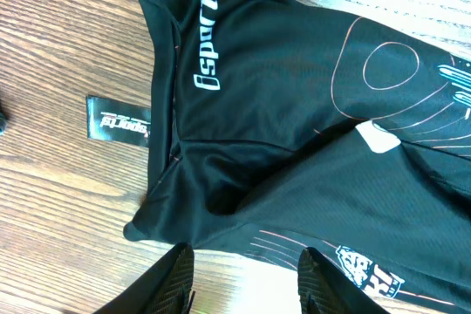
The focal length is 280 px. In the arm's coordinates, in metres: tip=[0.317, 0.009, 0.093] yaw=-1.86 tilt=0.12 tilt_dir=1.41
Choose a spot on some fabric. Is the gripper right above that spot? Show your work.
Fabric: pixel (276, 182)
Going straight down, the gripper lands at: (265, 144)
Gap right in the image ≈ 0.008 m
Gap up in the image ≈ -0.021 m
Image right, in the arm's axes = (cos(yaw), sin(yaw)) = (cos(-1.86), sin(-1.86)) = (-0.285, -0.958)
Image up, in the arm's axes = (-sin(yaw), cos(yaw)) = (0.958, -0.285)
Move = gap right × image right + gap up × image up = 0.008 × (-0.285, -0.958) + (-0.021) × (0.958, -0.285) = (-0.022, -0.002) m
New position = tip + move = (0.317, 0.009) + (-0.022, -0.002) = (0.295, 0.007) m
Distance to move = √((-0.022)² + (-0.002)²) = 0.022 m
Lined up (within 0.02 m)? 0.022 ≥ 0.02, so no
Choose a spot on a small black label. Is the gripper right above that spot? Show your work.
Small black label: pixel (118, 119)
Going straight down, the gripper lands at: (265, 144)
Gap right in the image ≈ -0.101 m
Gap up in the image ≈ 0.010 m
Image right, in the arm's axes = (cos(yaw), sin(yaw)) = (cos(-1.86), sin(-1.86)) = (-0.285, -0.958)
Image up, in the arm's axes = (-sin(yaw), cos(yaw)) = (0.958, -0.285)
Move = gap right × image right + gap up × image up = -0.101 × (-0.285, -0.958) + 0.010 × (0.958, -0.285) = (0.038, 0.094) m
New position = tip + move = (0.317, 0.009) + (0.038, 0.094) = (0.355, 0.103) m
Distance to move = √(0.038² + 0.094²) = 0.101 m
Lined up (within 0.02 m)? 0.101 ≥ 0.02, so no
